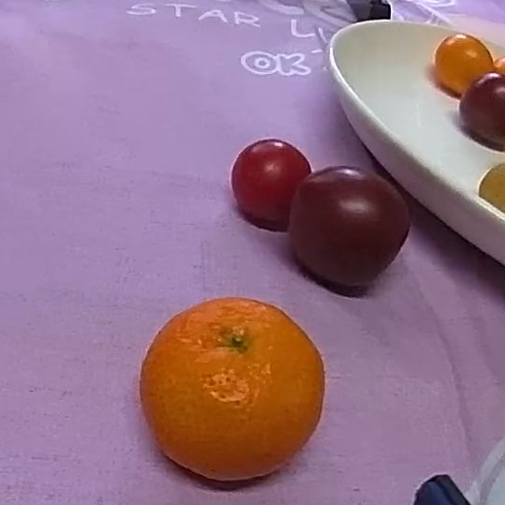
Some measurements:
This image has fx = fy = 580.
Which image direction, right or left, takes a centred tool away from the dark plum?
left
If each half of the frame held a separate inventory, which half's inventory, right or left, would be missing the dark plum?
left
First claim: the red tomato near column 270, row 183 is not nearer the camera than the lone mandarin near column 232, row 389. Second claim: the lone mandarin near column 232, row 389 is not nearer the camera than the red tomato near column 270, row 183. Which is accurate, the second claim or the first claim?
the first claim
